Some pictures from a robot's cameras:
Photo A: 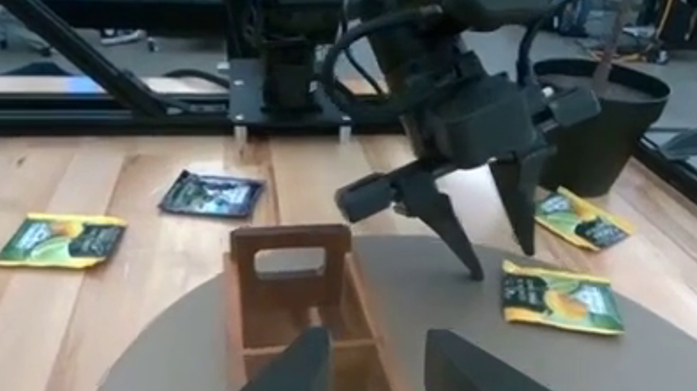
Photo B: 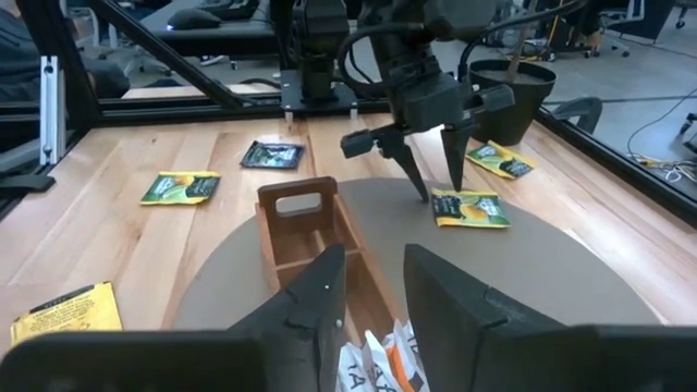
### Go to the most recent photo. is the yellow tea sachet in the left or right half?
right

